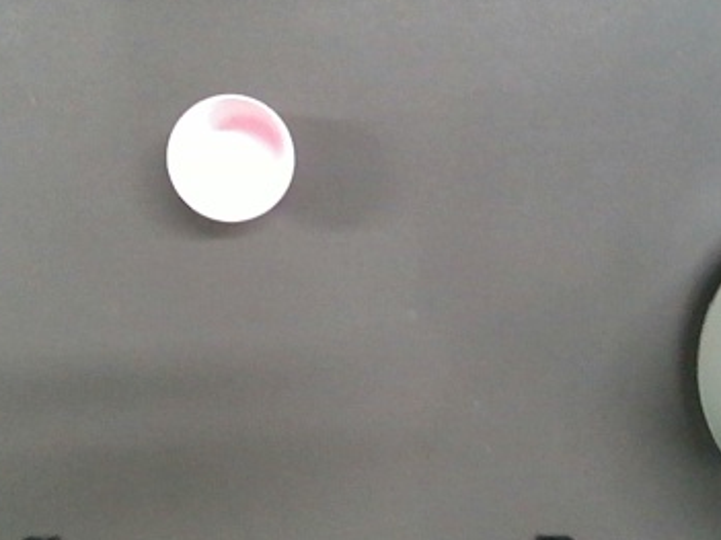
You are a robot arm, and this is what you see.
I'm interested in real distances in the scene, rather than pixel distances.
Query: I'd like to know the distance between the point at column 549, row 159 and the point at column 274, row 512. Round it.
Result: 0.34 m
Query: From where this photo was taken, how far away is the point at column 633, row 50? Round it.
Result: 0.56 m
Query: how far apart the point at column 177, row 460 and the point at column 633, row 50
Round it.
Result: 0.45 m
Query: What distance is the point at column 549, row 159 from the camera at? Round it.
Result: 0.57 m
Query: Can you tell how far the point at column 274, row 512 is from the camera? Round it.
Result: 0.61 m
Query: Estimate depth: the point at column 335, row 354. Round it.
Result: 0.59 m
